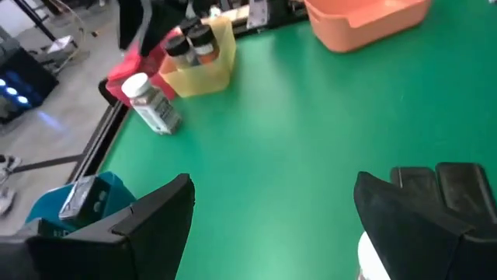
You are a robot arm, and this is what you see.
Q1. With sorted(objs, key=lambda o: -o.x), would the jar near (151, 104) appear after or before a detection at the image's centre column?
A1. after

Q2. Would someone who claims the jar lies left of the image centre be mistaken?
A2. no

